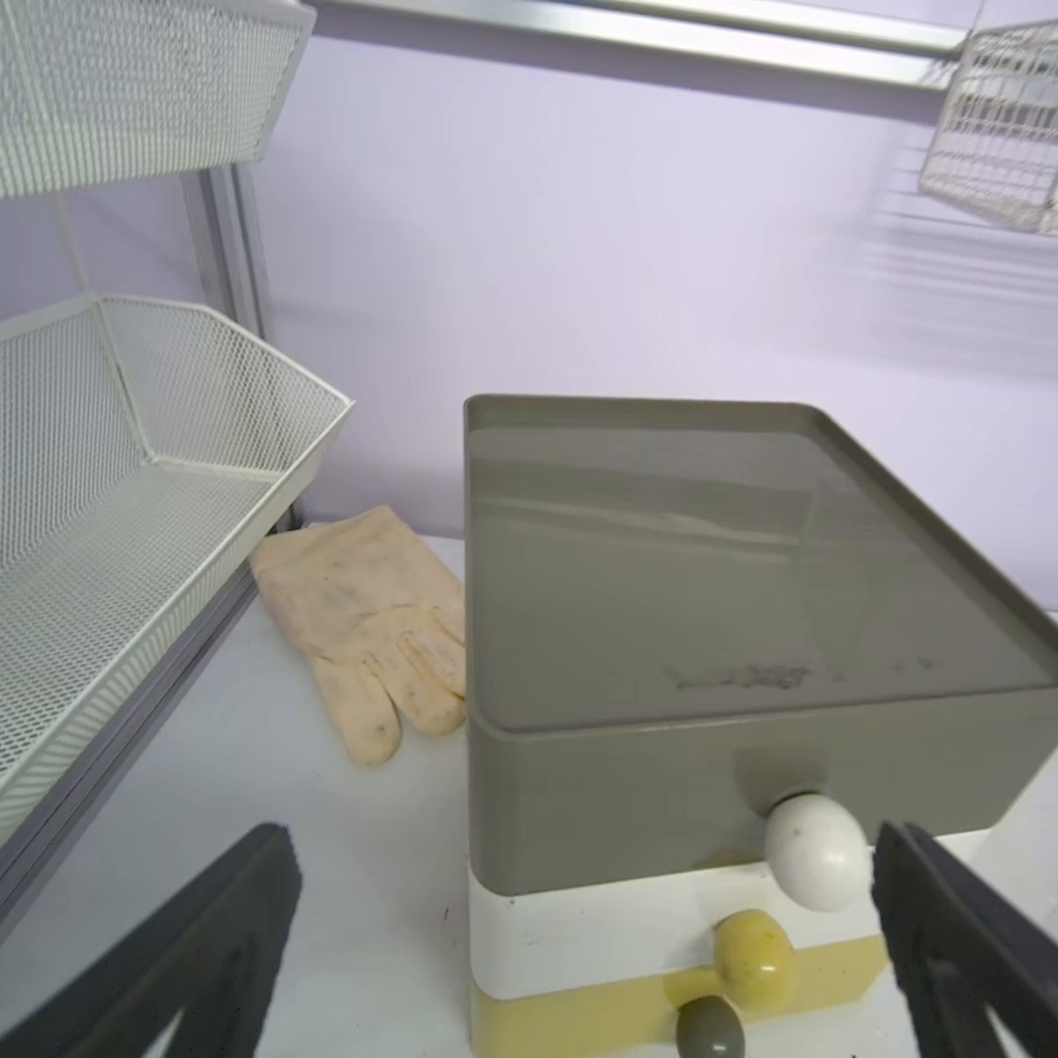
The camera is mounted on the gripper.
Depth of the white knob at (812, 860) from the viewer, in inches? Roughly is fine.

Roughly 7 inches.

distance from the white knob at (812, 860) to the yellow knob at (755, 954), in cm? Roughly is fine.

roughly 6 centimetres

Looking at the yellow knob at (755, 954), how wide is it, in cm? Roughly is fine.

Best guess: 3 centimetres.

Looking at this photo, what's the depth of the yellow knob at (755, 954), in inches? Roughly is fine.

8 inches or so.

